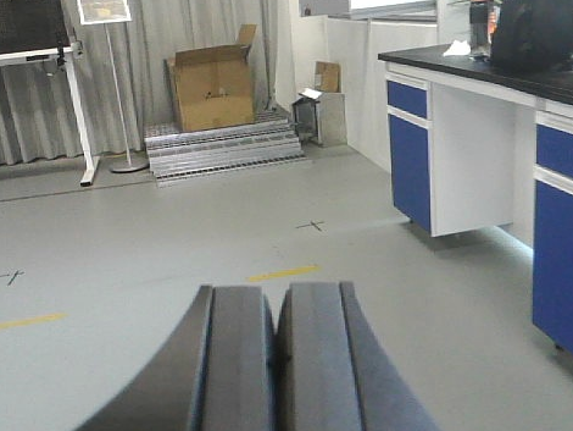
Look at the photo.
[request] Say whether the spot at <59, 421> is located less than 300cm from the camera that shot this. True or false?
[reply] true
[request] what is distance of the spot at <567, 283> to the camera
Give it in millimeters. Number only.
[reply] 1546
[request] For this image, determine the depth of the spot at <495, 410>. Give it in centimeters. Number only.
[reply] 153.1
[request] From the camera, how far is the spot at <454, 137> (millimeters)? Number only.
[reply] 2213
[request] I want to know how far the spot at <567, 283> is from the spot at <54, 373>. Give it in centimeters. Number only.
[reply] 146.2
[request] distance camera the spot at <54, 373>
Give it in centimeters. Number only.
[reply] 184.1
